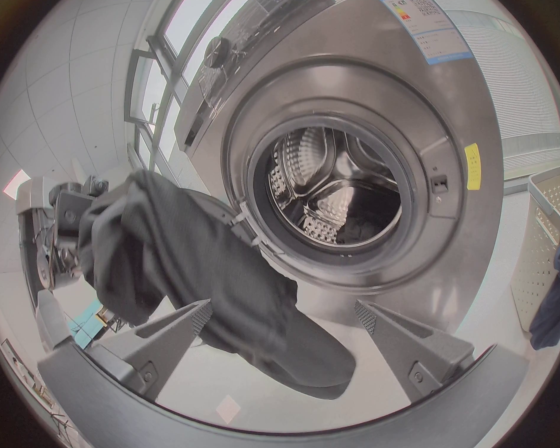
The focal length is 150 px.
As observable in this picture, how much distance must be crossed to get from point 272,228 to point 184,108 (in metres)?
0.366

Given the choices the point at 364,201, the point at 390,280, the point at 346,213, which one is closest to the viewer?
the point at 390,280

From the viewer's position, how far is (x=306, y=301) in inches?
19.70

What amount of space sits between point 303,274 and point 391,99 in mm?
406

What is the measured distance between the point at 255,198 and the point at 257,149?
0.376ft

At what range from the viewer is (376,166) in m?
0.398

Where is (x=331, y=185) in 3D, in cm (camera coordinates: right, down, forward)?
(18.2, -13.5, 51.8)

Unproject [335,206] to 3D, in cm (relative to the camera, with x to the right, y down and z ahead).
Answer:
(21.2, -6.8, 56.5)

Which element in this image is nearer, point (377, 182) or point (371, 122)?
point (371, 122)

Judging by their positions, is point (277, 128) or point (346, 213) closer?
point (277, 128)

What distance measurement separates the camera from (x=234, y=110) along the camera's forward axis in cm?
22.3

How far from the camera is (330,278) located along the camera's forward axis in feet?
1.158

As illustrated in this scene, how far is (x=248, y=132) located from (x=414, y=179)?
10.48 inches

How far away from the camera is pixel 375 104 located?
0.429ft

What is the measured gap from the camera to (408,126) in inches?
4.86

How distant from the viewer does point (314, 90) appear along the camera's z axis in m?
0.157

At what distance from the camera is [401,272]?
0.752ft

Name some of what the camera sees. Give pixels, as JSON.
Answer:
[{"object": "cream perforated basket", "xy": [538, 245]}]
